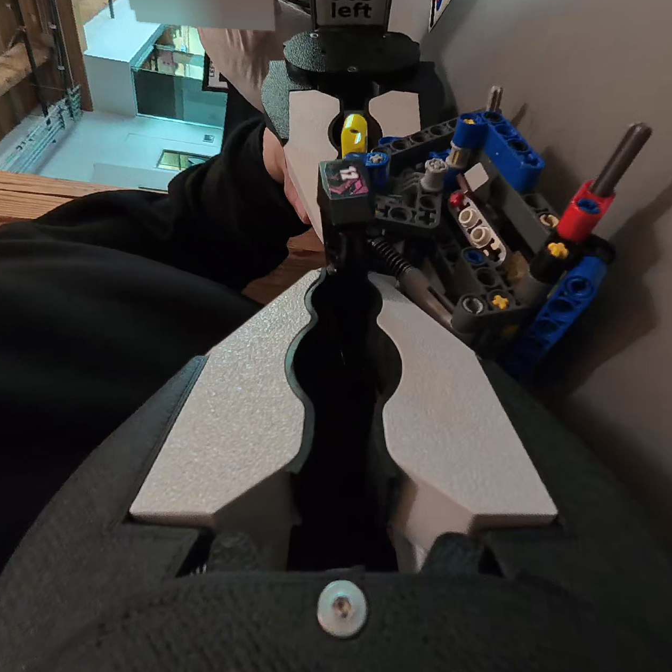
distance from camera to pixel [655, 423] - 9.7 centimeters
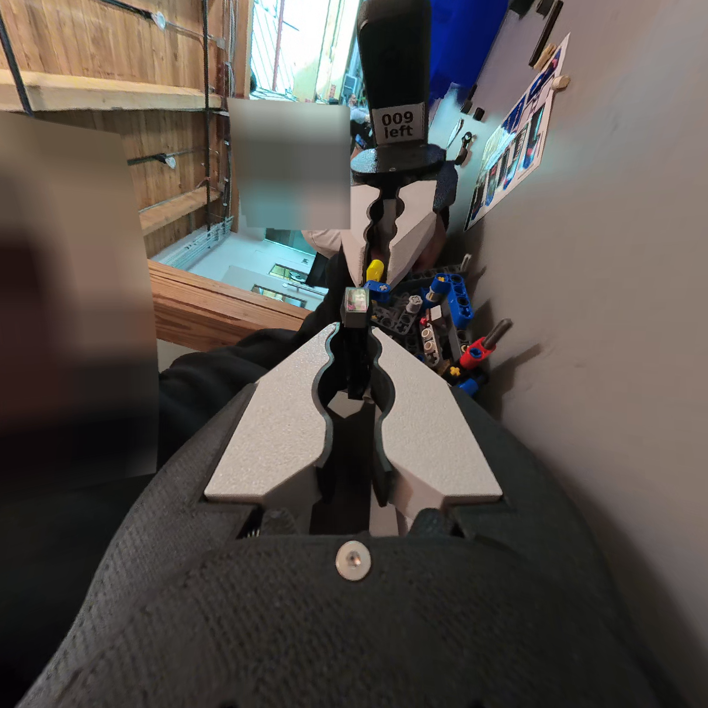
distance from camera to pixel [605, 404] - 8.4 centimeters
